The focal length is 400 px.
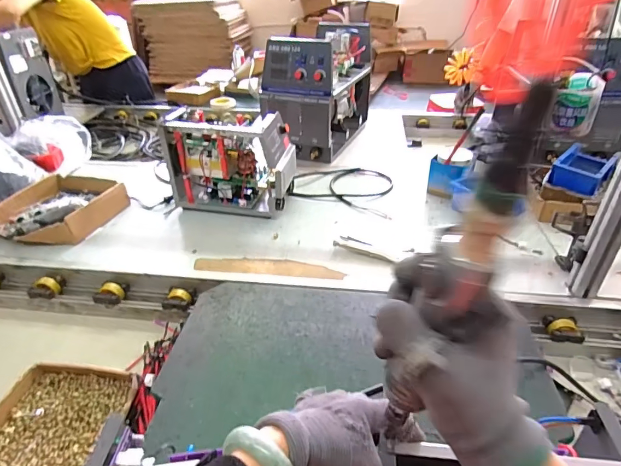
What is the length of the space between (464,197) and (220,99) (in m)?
1.280

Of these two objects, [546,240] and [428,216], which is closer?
[546,240]

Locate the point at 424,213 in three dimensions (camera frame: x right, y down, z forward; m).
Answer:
(0.293, -0.050, 1.030)

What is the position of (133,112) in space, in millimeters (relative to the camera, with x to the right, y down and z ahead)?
(-814, -552, 1846)

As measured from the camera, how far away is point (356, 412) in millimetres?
339

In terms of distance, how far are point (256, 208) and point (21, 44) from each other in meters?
1.105

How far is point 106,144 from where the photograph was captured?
1.612m

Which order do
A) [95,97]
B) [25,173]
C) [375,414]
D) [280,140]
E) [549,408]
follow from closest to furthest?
1. [375,414]
2. [549,408]
3. [280,140]
4. [25,173]
5. [95,97]

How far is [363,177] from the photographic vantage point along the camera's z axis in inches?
47.04

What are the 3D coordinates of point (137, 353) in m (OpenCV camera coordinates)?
(-0.335, 0.233, 0.777)

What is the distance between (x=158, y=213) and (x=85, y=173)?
36.8 cm

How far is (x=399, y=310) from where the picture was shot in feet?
0.785

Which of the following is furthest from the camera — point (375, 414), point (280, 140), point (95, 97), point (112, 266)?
point (95, 97)

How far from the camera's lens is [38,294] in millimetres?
847

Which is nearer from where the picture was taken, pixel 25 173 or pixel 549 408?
pixel 549 408

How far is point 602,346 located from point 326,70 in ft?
3.063

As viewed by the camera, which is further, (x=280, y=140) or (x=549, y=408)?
(x=280, y=140)

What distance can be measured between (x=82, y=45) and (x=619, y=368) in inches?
81.57

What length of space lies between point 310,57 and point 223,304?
0.772 metres

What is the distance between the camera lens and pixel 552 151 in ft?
3.786

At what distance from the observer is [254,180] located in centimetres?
102.5

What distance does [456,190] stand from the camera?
40.30 inches

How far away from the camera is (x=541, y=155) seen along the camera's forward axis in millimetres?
1152
